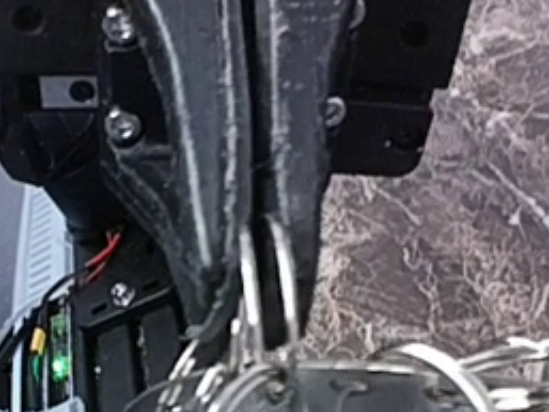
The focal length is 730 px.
From the camera, how far is the spot at x=154, y=331? Roughly is fine. -> 0.40 m
Determine whether the spot at x=398, y=270 is positioned at a distance of less than 0.16 m from the camera. Yes or no? -> No
depth of the spot at x=227, y=340
Roughly is fine. -> 0.09 m
how far apart the spot at x=274, y=327 and the spot at x=541, y=103
Roughly is fine. -> 0.39 m
